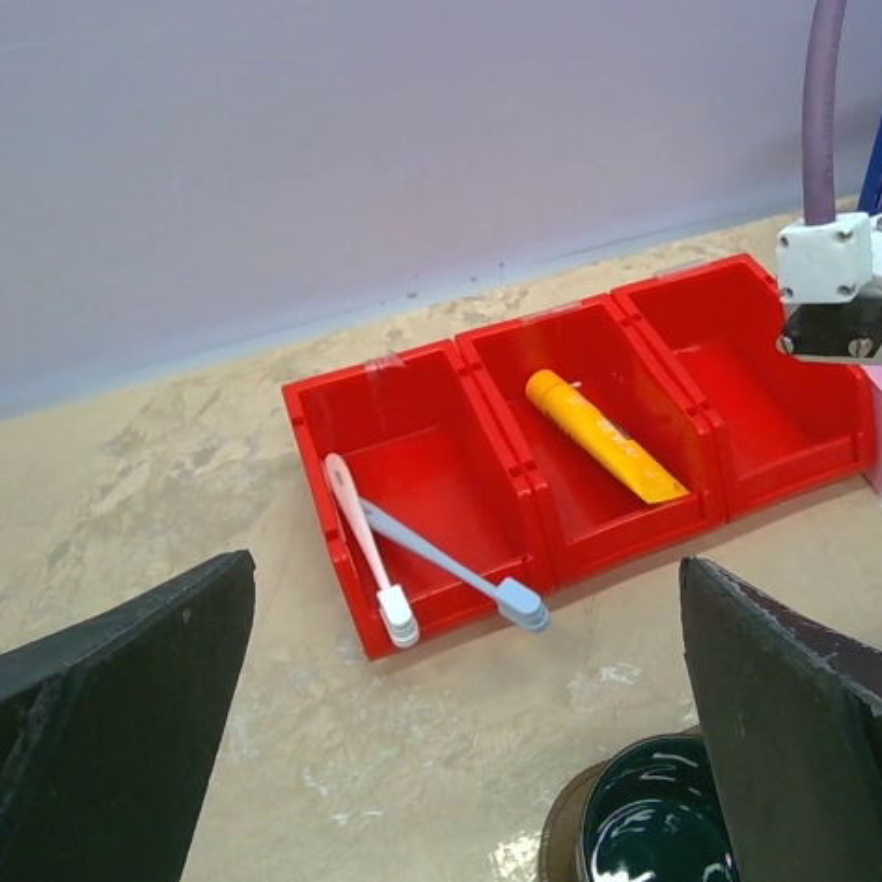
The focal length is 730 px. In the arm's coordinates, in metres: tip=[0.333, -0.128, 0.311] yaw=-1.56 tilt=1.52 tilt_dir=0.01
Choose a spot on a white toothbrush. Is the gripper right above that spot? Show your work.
White toothbrush: at (394, 606)
Spot straight below the gripper: (503, 857)
Error right in the picture ~ -0.056 m
Error up in the picture ~ 0.110 m
Picture right, in the arm's axes = (cos(yaw), sin(yaw)) = (cos(-1.56), sin(-1.56)) = (0.011, -1.000)
Picture up, in the arm's axes = (-sin(yaw), cos(yaw)) = (1.000, 0.011)
Move = error right * picture right + error up * picture up = -0.056 * (0.011, -1.000) + 0.110 * (1.000, 0.011) = (0.109, 0.057) m
New position = tip + move = (0.333, -0.128) + (0.109, 0.057) = (0.442, -0.071) m
Distance to move = sqrt(0.109**2 + 0.057**2) = 0.123 m
Lined up (within 0.02 m)? 0.123 >= 0.02, so no
